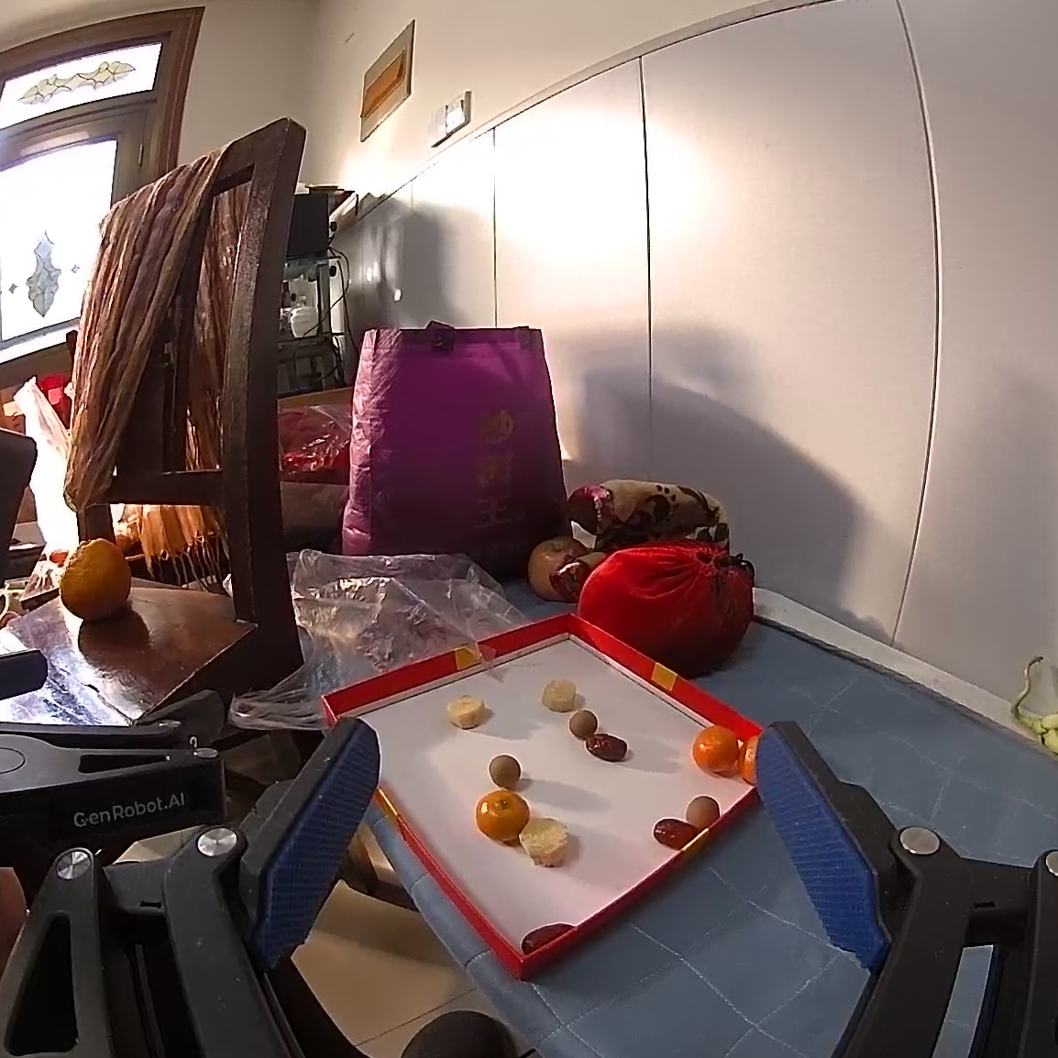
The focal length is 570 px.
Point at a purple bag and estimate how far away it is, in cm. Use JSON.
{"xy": [455, 437], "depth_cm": 59.8}
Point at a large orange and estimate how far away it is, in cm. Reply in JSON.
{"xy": [93, 578], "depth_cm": 43.2}
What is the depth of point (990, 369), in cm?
38.2
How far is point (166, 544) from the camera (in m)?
0.630
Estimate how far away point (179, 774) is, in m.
0.114
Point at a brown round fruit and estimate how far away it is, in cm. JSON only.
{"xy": [505, 768], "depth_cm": 36.6}
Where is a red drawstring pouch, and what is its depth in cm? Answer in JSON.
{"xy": [678, 599], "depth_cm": 51.4}
